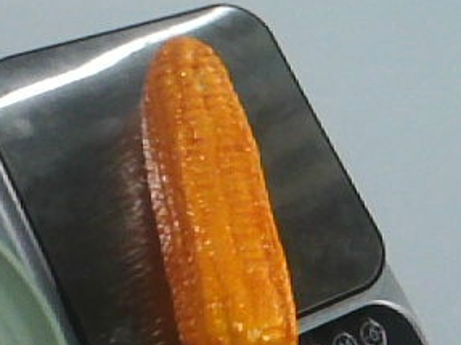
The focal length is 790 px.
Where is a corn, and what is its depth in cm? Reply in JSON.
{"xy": [227, 268], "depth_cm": 26.4}
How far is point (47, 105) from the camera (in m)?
0.311
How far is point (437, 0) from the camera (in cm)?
44.4
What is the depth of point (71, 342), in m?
0.295
